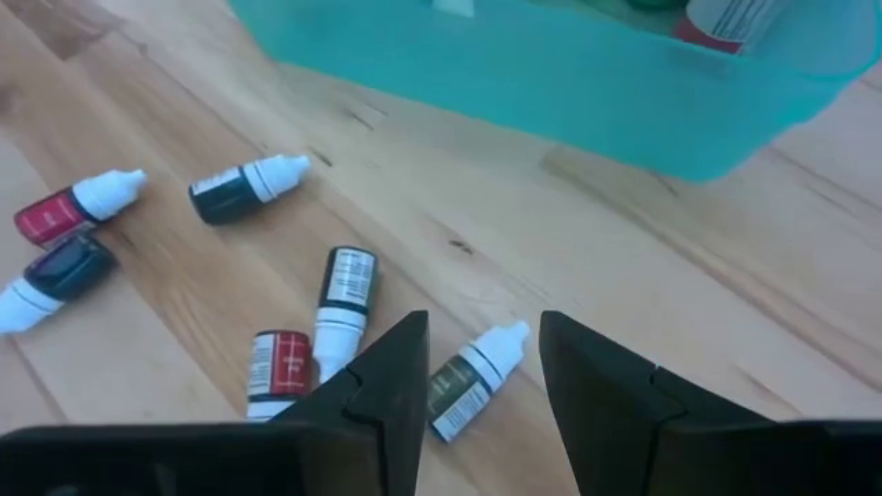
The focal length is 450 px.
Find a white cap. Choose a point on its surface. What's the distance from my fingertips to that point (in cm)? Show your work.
Where the fingertips would meet: pixel (486, 327), depth ≈ 10.9 cm
White cap: pixel (105, 192), depth ≈ 18.5 cm
Forward = object depth - fingertip depth = 18.5 - 10.9 = 7.6 cm
Right of the fingertips ≈ -15.2 cm
Down from the fingertips ≈ -4.3 cm
Straight-line distance = √(forward² + right² + down²) = √(7.6² + (-15.2)² + (-4.3)²) = 17.5 cm
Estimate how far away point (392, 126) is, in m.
0.210
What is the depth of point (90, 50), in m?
0.242
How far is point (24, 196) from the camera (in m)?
0.204
